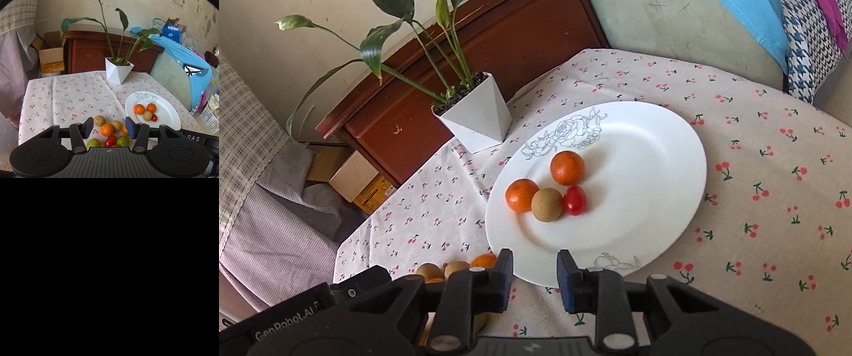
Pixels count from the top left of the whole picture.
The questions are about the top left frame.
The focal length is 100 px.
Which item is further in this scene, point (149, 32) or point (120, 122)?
point (149, 32)

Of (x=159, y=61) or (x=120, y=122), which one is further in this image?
(x=159, y=61)

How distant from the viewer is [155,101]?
13.78 inches

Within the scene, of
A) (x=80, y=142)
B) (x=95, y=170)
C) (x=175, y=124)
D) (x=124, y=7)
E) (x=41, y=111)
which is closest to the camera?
(x=95, y=170)

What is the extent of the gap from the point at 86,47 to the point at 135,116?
0.283 meters

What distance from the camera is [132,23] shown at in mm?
677

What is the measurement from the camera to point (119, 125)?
22.8 cm

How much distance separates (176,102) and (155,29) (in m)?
0.316

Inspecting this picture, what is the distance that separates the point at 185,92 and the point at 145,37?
1.175 ft

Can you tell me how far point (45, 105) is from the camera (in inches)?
9.41

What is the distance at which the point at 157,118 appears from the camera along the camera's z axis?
0.946 feet

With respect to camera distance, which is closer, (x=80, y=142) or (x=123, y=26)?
(x=80, y=142)

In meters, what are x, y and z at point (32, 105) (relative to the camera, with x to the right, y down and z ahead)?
(-0.214, 0.031, 0.224)

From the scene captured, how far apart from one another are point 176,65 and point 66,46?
1.824ft

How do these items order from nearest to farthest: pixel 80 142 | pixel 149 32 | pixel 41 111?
pixel 80 142, pixel 41 111, pixel 149 32

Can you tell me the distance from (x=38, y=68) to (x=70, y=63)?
228 mm

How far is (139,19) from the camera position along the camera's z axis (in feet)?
2.192

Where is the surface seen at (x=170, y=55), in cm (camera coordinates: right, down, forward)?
(31.5, -20.3, 43.4)

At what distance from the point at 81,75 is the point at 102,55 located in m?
0.113

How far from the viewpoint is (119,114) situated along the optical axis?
0.280 meters

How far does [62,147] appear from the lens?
5.8 centimetres

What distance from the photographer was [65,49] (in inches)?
17.26

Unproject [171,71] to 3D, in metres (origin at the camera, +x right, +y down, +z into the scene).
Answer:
(0.319, -0.119, 0.447)
